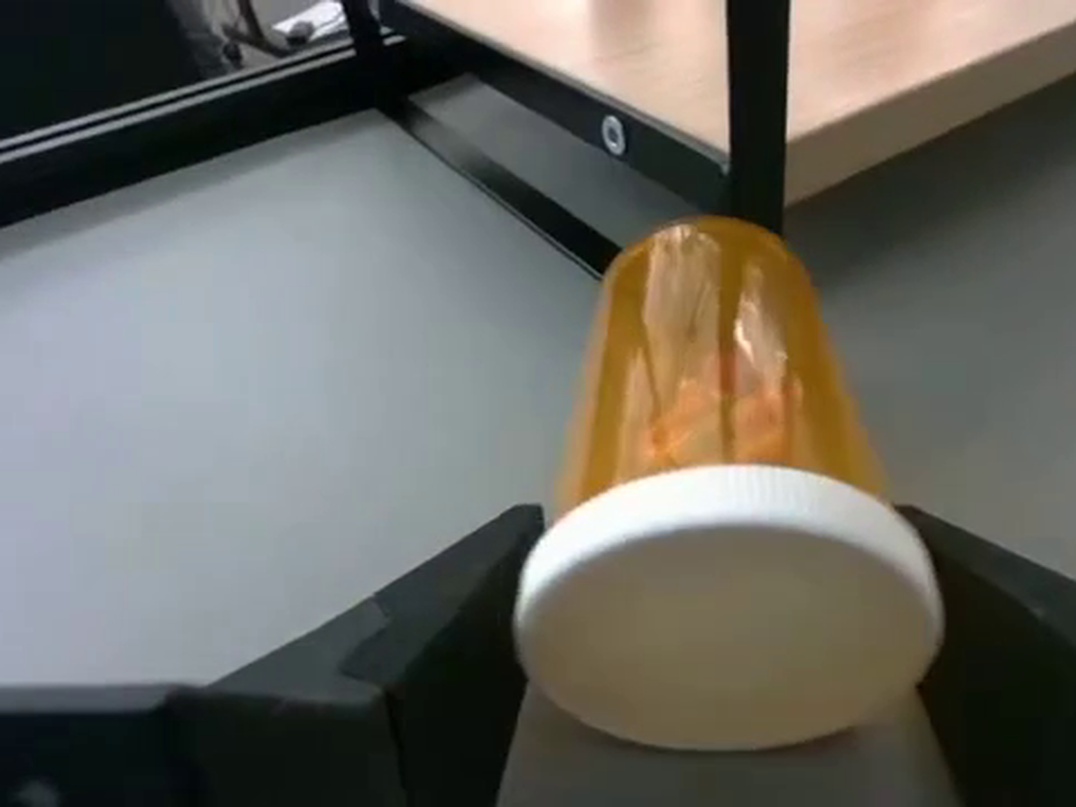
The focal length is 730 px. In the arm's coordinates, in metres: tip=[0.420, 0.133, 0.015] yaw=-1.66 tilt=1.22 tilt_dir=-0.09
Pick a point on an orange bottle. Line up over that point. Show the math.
Orange bottle: pixel (698, 384)
Going straight down, the gripper lands at: (716, 536)
Error right in the image: about -0.004 m
Error up in the image: about -0.002 m
Image right, in the arm's axes = (cos(yaw), sin(yaw)) = (cos(-1.66), sin(-1.66)) = (-0.089, -0.996)
Image up, in the arm's axes = (-sin(yaw), cos(yaw)) = (0.996, -0.089)
Move = error right * image right + error up * image up = -0.004 * (-0.089, -0.996) + (-0.002) * (0.996, -0.089) = (-0.002, 0.004) m
New position = tip + move = (0.420, 0.133) + (-0.002, 0.004) = (0.418, 0.137) m
Distance to move = sqrt((-0.002)^2 + 0.004^2) = 0.004 m
Lined up already (within 0.02 m)? 0.004 < 0.02, so yes
